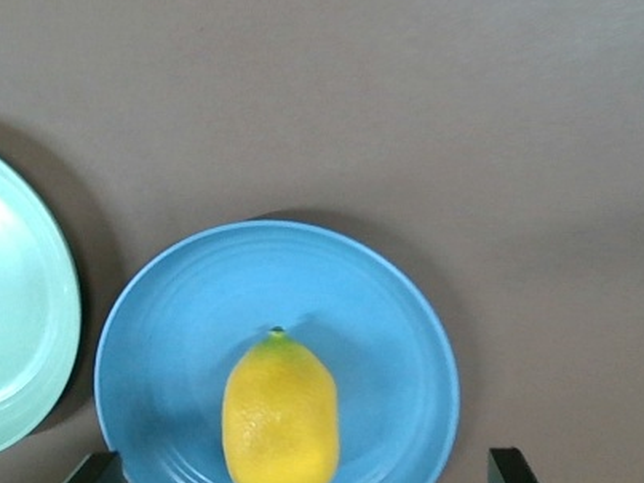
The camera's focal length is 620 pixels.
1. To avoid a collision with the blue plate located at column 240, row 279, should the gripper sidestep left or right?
right
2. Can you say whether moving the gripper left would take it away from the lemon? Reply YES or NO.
NO
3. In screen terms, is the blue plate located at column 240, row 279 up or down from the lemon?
up
